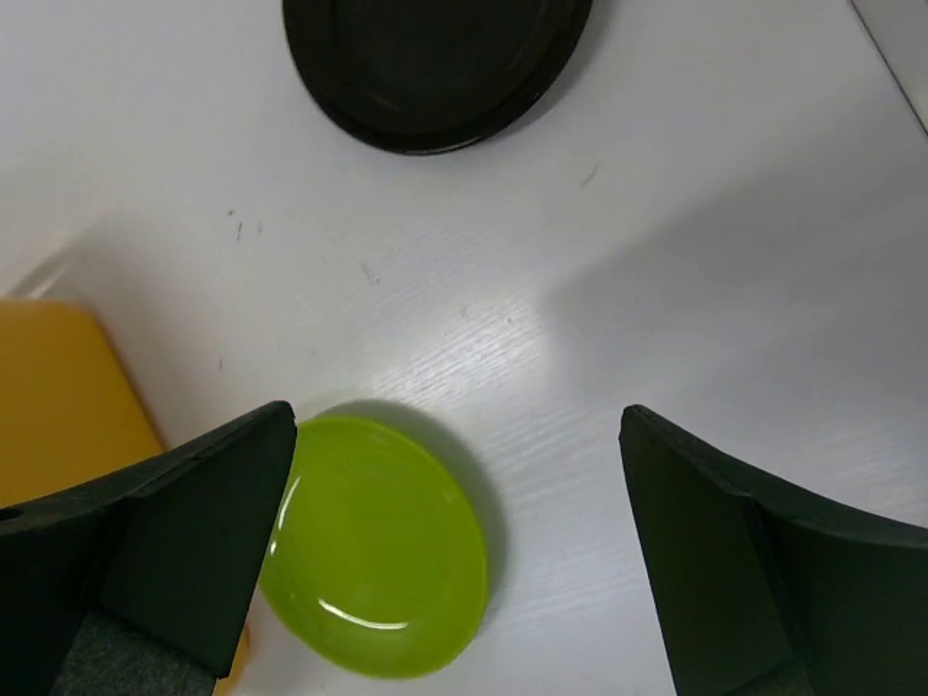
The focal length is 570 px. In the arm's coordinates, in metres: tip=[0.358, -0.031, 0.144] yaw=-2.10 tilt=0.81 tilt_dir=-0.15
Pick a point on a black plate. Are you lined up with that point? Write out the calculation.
Black plate: pixel (416, 76)
Spot straight below the gripper: (566, 352)
Gap right in the image ≈ -0.069 m
Gap up in the image ≈ 0.126 m
Image right, in the arm's axes = (cos(yaw), sin(yaw)) = (cos(-2.10), sin(-2.10)) = (-0.505, -0.863)
Image up, in the arm's axes = (-sin(yaw), cos(yaw)) = (0.863, -0.505)
Move = gap right × image right + gap up × image up = -0.069 × (-0.505, -0.863) + 0.126 × (0.863, -0.505) = (0.144, -0.004) m
Target = tip + move = (0.358, -0.031) + (0.144, -0.004) = (0.502, -0.035) m
Distance to move = √(0.144² + (-0.004)²) = 0.144 m
Lined up (within 0.02 m)? 0.144 ≥ 0.02, so no
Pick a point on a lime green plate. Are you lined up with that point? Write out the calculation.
Lime green plate: pixel (374, 572)
Spot straight below the gripper: (566, 352)
Gap right in the image ≈ -0.104 m
Gap up in the image ≈ -0.128 m
Image right, in the arm's axes = (cos(yaw), sin(yaw)) = (cos(-2.10), sin(-2.10)) = (-0.505, -0.863)
Image up, in the arm's axes = (-sin(yaw), cos(yaw)) = (0.863, -0.505)
Move = gap right × image right + gap up × image up = -0.104 × (-0.505, -0.863) + (-0.128) × (0.863, -0.505) = (-0.058, 0.154) m
Target = tip + move = (0.358, -0.031) + (-0.058, 0.154) = (0.300, 0.123) m
Distance to move = √((-0.058)² + 0.154²) = 0.165 m
Lined up (within 0.02 m)? 0.165 ≥ 0.02, so no
